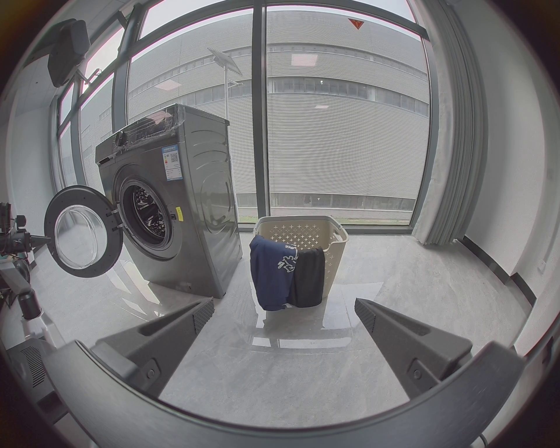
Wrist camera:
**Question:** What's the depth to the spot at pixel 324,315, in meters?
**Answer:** 0.618 m.

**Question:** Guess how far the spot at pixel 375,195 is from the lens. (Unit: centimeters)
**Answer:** 118.9 cm.

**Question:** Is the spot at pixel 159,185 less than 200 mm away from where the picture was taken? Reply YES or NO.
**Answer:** NO.

